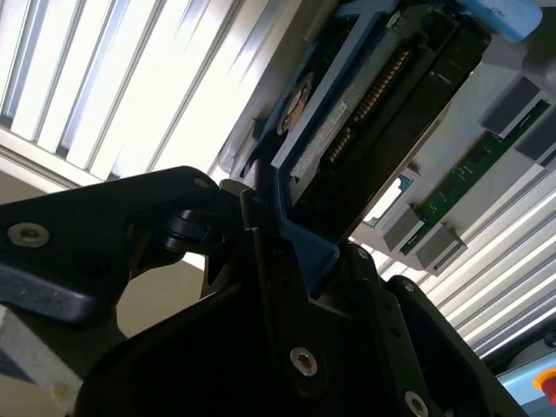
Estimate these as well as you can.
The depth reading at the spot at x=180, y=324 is 6.9 centimeters.
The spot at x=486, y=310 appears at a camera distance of 34.5 centimeters.
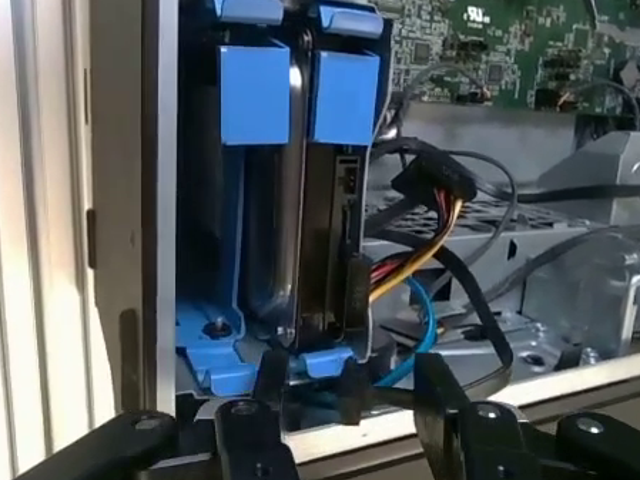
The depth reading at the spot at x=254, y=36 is 15.0 centimeters.
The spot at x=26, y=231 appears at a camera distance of 28.5 centimeters.
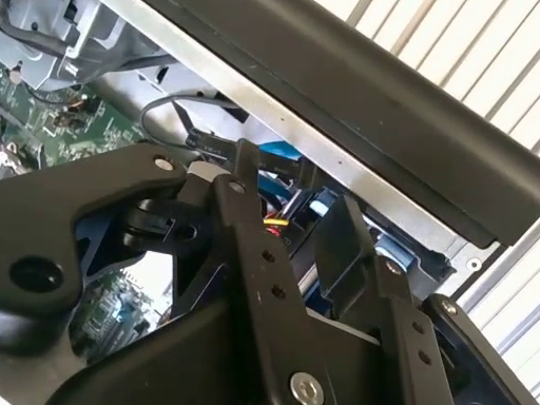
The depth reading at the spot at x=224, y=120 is 24.6 centimeters.
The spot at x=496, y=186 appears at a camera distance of 14.2 centimeters.
